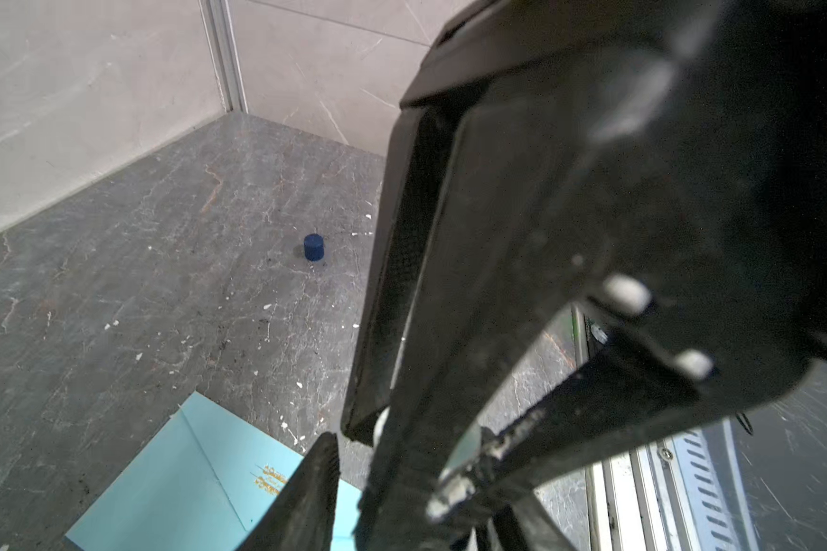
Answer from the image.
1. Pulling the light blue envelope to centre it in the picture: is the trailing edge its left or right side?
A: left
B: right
A
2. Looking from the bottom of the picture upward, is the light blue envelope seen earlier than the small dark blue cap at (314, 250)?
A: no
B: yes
B
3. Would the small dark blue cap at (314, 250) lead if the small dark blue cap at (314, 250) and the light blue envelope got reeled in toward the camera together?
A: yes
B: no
B
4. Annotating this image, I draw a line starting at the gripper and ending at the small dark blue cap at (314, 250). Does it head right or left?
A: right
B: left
B
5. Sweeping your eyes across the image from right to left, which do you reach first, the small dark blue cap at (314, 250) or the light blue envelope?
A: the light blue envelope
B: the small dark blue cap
B
